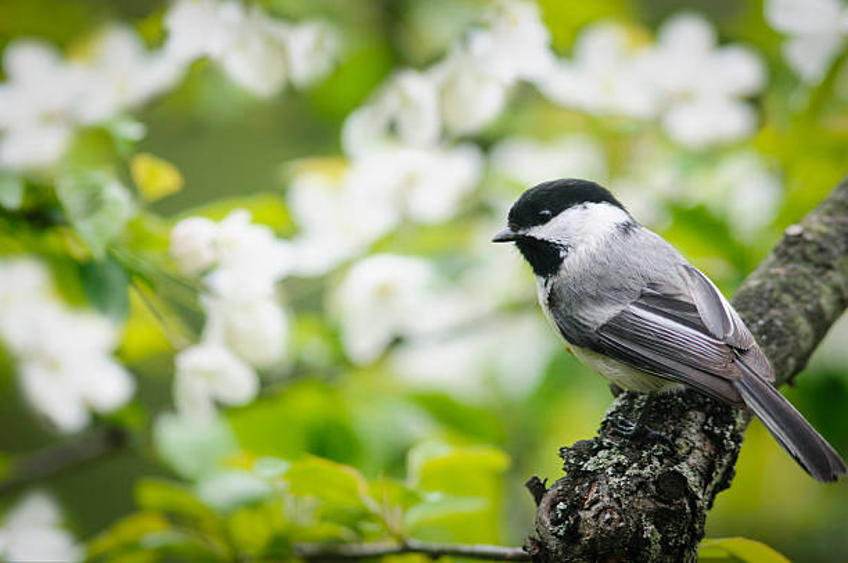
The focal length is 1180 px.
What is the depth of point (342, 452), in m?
0.40
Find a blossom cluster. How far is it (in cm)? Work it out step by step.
Position in the image: (229, 309)
Endpoints: (209, 418), (240, 210)
Apparent span = sqrt((240 - 209)^2 + (418 - 210)^2) = 210 px
Actual span: about 6.4 cm
Depth = focal length * actual span / apparent span = 1180 * 6.4 / 210 = 36.0 cm
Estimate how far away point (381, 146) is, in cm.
44.1
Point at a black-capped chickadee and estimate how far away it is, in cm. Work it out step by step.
Position in the image: (649, 312)
Endpoints: (516, 201), (843, 473)
Apparent span = sqrt((843 - 516)^2 + (473 - 201)^2) = 425 px
Actual span: about 13.4 cm
Depth = focal length * actual span / apparent span = 1180 * 13.4 / 425 = 37.2 cm
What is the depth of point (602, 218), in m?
0.40
